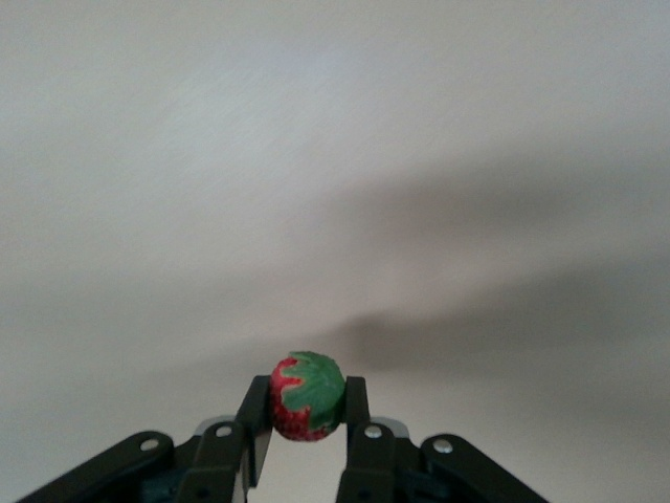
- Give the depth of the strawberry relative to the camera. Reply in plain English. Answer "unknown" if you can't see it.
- It's about 135 mm away.
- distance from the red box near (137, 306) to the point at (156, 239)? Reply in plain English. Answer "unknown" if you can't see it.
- unknown
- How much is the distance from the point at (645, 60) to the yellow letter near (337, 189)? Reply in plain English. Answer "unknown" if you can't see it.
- unknown
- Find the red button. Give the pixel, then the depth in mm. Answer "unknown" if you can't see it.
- unknown
